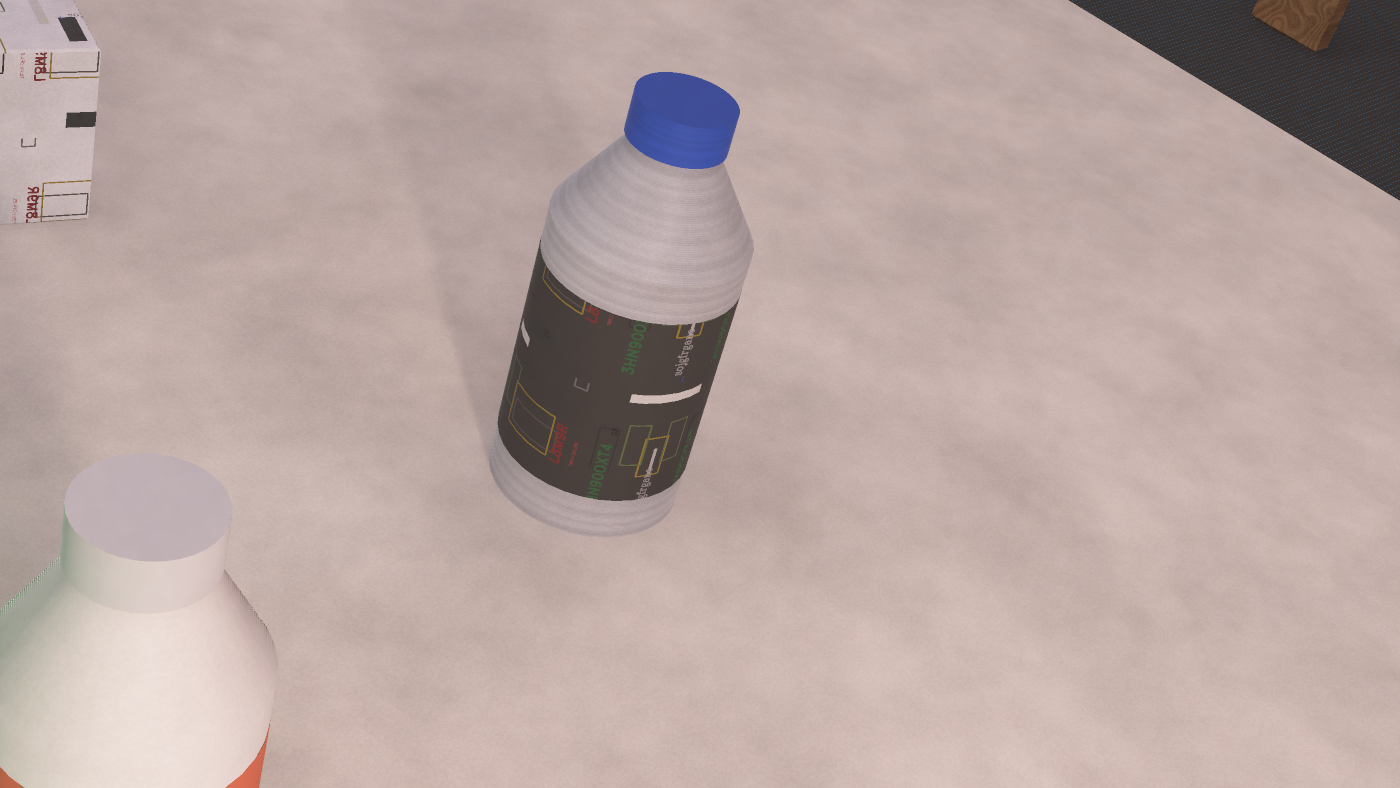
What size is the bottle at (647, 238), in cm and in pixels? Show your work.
Real size ≈ 14.3 cm
Edges: (558, 529), (697, 77)
Apparent size = √((697 - 558)² + (529 - 77)²) = 473 px
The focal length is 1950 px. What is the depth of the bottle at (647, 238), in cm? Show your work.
Depth = focal length × real size / apparent size = 1950 × 14.3 / 473 = 59.0 cm
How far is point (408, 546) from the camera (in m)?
0.570
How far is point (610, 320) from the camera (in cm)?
54.7
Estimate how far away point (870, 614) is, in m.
0.597
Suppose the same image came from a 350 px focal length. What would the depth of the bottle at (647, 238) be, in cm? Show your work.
Depth = focal length × real size / apparent size = 350 × 14.3 / 473 = 10.6 cm
